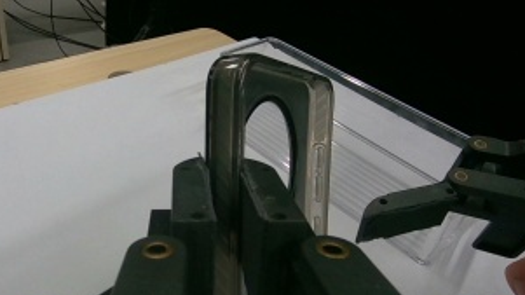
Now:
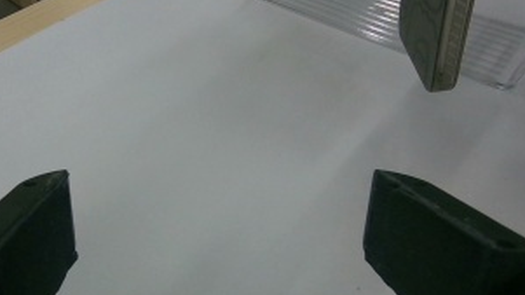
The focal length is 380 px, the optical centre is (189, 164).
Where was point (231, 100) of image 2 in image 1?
hidden
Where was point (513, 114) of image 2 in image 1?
[429, 293]
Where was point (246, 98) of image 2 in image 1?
hidden
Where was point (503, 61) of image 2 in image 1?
[423, 235]
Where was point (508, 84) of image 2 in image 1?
[426, 260]
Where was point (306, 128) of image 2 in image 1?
hidden
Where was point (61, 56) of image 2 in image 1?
[1, 146]
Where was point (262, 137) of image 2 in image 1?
hidden
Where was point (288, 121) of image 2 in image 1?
hidden
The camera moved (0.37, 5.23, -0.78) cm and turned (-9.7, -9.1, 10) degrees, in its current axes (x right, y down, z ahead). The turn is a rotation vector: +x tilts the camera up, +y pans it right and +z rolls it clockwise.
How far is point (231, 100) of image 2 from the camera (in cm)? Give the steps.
In image 1: hidden, so can't triangulate
Depth by eye: about 30.2 cm
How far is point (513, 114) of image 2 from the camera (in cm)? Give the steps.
In image 1: (429, 293)
Lens distortion: small
Without the rotation = (429, 293) rotated by (9.7, 9.1, -10) degrees = (528, 184)
Disparity in y = 184 - 114 = 70 px
Pixels from centre = 184 - 164 = 20 px
Depth = (focal length * move down - pixels from centre * move ahead) / disparity = (380 * 5.23 - 20 * (-0.78)) / 70 = (1987.4 - (-15.6)) / 70 = 2003 / 70 = 28.6 cm
